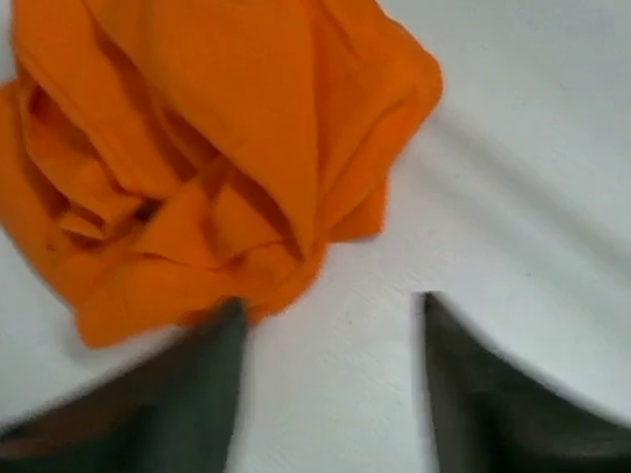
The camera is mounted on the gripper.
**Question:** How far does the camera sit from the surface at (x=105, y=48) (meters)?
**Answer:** 0.487 meters

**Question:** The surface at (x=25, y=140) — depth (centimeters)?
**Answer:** 47.7 centimeters

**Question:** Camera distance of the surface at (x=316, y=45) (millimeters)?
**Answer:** 479 millimeters

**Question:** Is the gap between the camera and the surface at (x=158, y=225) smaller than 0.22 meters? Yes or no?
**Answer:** no

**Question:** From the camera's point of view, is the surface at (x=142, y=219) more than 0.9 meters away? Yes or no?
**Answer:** no

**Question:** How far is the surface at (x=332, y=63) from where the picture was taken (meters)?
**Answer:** 0.470 meters

